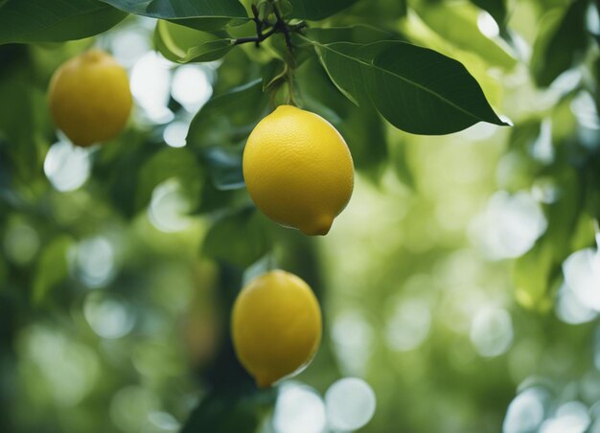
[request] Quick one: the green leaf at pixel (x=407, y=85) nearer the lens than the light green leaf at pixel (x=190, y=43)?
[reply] Yes.
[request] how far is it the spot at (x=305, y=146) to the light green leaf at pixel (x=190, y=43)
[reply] 0.176 m.
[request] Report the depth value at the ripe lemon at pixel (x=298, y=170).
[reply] 0.616 m.
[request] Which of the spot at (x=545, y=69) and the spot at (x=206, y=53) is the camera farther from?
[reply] The spot at (x=545, y=69).
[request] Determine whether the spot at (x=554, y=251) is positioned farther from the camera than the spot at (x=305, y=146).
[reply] Yes.
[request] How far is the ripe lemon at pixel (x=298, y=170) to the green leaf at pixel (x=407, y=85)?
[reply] 0.084 m.
